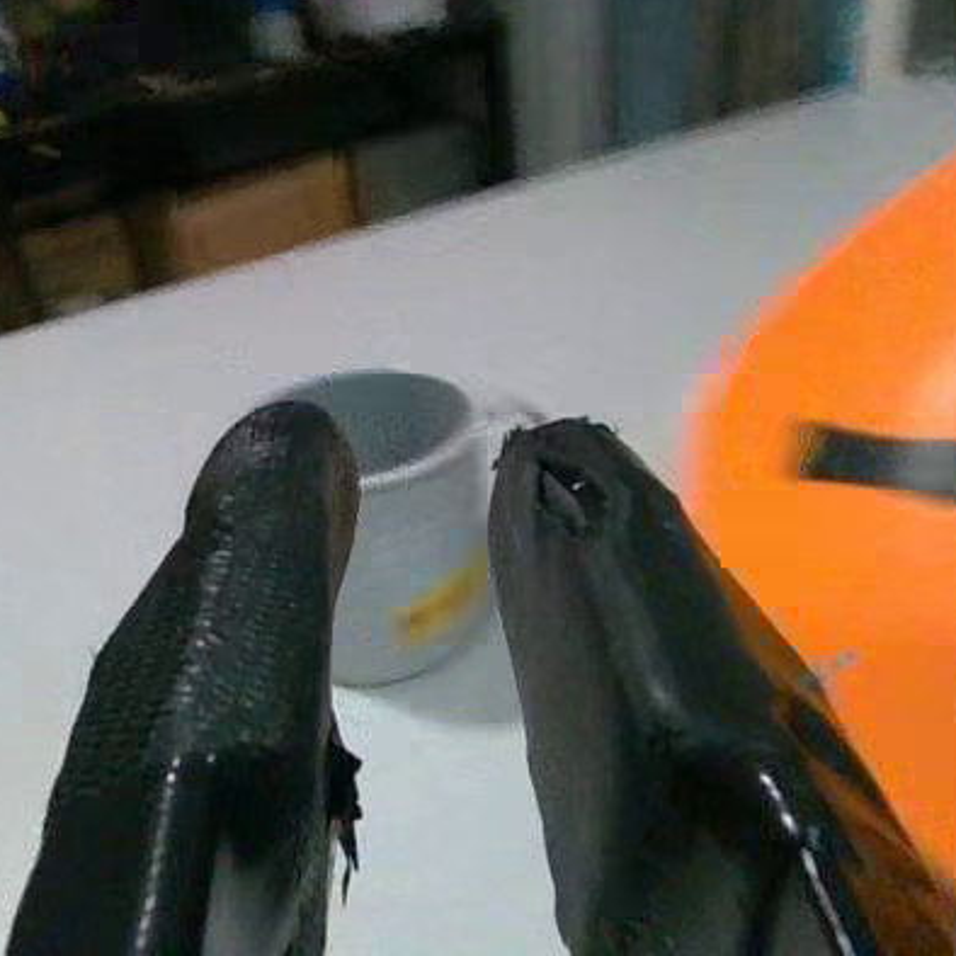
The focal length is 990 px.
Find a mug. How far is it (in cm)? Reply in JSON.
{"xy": [394, 508], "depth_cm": 29.5}
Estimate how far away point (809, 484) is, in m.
0.236
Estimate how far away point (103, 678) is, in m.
0.065
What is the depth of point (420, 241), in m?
0.807
